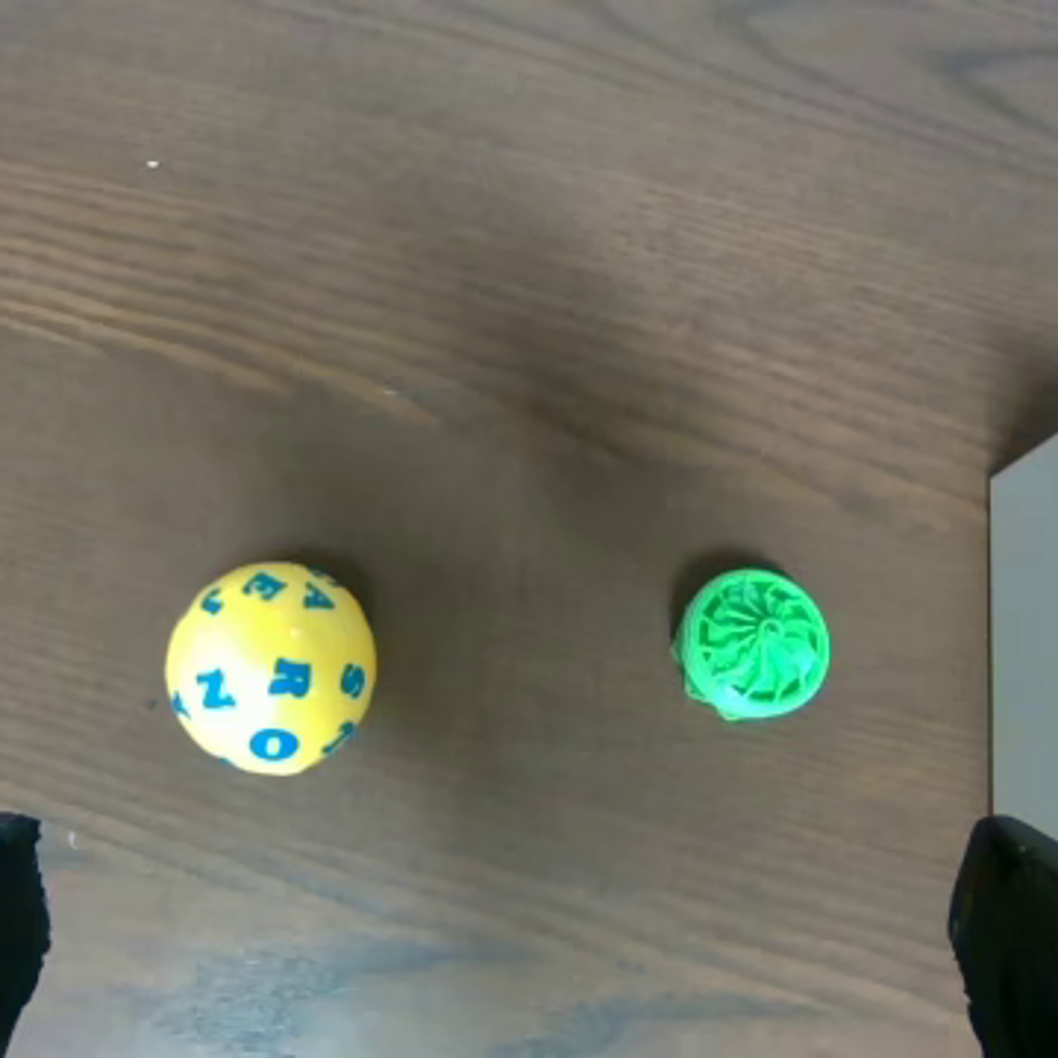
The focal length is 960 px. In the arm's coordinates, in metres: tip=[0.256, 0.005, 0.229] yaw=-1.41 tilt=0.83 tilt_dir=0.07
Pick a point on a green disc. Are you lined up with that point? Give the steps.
Green disc: pixel (750, 642)
Where the gripper would land if lowered vertically: (415, 888)
Offset right in the image ≈ 0.110 m
Offset up in the image ≈ 0.079 m
Image right, in the arm's axes = (cos(yaw), sin(yaw)) = (cos(-1.41), sin(-1.41)) = (0.160, -0.987)
Image up, in the arm's axes = (-sin(yaw), cos(yaw)) = (0.987, 0.160)
Move = offset right × image right + offset up × image up = 0.110 × (0.160, -0.987) + 0.079 × (0.987, 0.160) = (0.096, -0.096) m
Goal = tip + move = (0.256, 0.005) + (0.096, -0.096) = (0.352, -0.091) m
Distance to move = √(0.096² + (-0.096)²) = 0.136 m
Lined up (within 0.02 m)? 0.136 ≥ 0.02, so no
